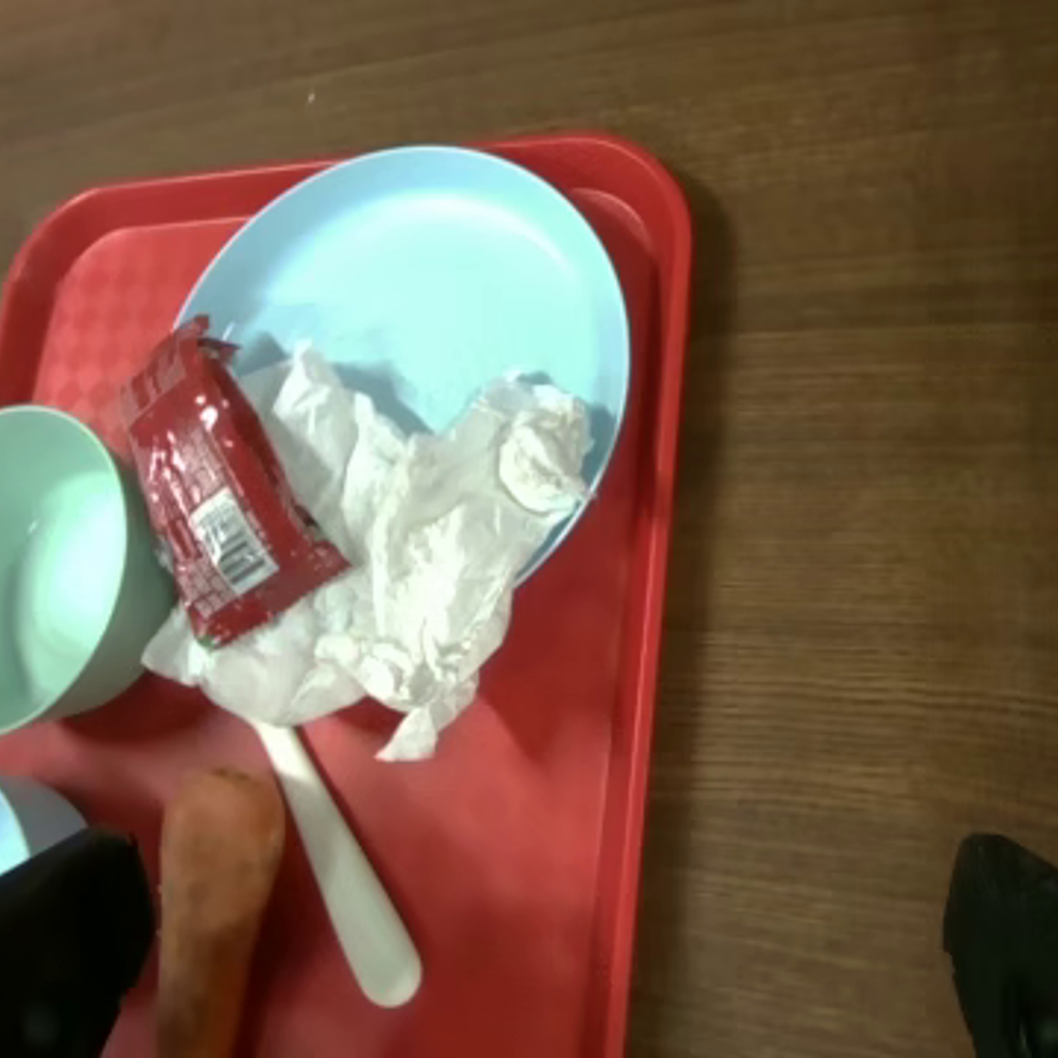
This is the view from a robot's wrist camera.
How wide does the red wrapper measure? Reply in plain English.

The red wrapper: about 4.7 cm.

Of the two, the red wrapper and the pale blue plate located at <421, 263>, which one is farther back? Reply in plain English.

The pale blue plate is more distant.

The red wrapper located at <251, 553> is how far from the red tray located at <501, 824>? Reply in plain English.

11.8 cm or so.

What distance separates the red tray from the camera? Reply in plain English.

Somewhere near 30.2 cm.

